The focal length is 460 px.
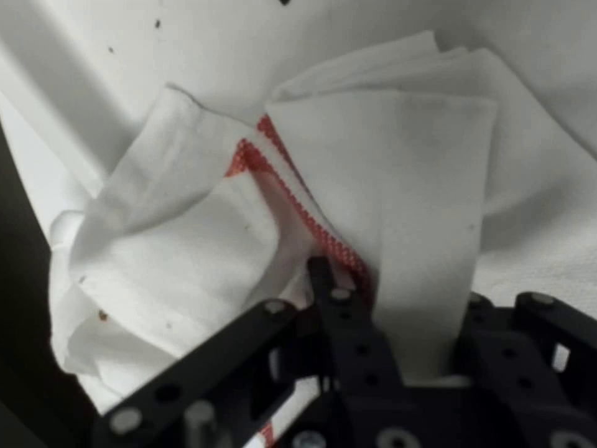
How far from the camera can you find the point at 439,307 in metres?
0.122

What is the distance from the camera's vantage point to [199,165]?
166 mm

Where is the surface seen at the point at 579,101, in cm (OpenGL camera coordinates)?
(8.9, 3.9, -15.0)

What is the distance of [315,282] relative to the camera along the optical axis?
0.439ft

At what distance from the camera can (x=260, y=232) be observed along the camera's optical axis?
0.153 metres

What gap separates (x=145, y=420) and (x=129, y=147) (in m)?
0.121

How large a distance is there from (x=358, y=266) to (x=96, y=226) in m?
0.094

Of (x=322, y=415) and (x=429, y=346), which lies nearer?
(x=322, y=415)

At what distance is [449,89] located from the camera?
0.142 metres

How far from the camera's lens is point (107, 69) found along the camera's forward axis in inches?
6.35

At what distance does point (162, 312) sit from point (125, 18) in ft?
0.327

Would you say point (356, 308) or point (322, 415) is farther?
point (356, 308)

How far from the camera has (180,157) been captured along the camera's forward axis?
168 millimetres

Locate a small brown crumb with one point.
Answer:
(102, 315)

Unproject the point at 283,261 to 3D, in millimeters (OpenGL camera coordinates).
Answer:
(-5, -13, -154)

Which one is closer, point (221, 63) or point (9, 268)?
point (221, 63)

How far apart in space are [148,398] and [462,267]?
0.083 metres

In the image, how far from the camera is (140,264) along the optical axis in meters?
0.153
